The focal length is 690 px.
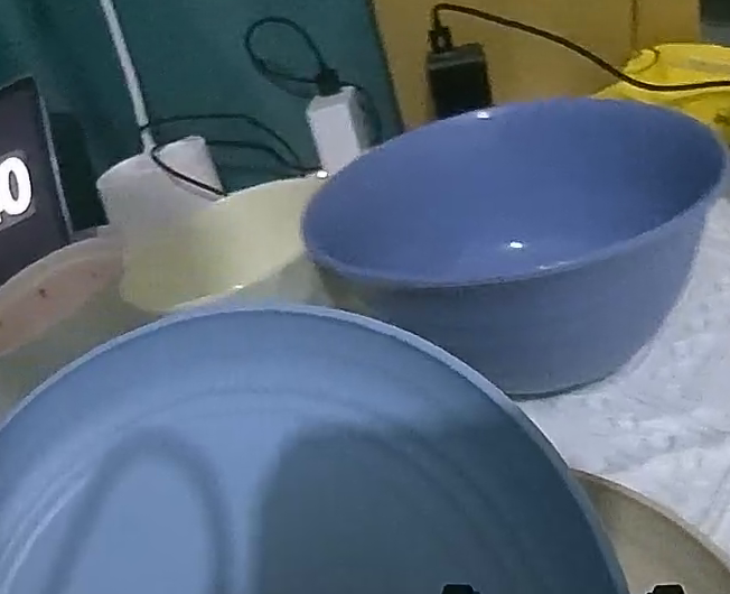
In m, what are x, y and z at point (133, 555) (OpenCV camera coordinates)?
(-0.064, 0.063, 0.165)

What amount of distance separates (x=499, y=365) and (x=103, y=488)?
5.30 inches

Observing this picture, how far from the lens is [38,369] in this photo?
0.344 meters

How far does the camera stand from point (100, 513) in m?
0.173

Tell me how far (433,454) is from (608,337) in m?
0.098

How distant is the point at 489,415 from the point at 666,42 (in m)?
0.390

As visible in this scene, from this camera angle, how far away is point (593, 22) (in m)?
0.426

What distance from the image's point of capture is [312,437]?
167mm

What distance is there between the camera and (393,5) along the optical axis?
1.455 feet

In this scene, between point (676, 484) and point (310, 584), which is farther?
point (676, 484)

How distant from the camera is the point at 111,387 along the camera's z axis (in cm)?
18.3

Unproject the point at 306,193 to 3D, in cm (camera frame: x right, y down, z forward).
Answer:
(-3.2, -5.4, 35.9)

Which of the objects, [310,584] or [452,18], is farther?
[452,18]

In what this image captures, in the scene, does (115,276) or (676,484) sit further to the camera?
(115,276)

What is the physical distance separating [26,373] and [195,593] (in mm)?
240

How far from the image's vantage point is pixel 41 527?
0.566 feet

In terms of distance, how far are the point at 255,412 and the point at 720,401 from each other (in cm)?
16.9

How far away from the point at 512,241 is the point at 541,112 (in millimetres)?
64

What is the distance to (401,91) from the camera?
48.7cm

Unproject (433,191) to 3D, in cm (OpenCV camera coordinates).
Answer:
(3.1, -4.9, 32.0)

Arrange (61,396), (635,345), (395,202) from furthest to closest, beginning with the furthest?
(395,202)
(635,345)
(61,396)

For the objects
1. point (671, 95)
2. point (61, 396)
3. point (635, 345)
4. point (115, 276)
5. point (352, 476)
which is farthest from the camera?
point (115, 276)

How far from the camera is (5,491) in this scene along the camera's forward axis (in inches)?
6.78
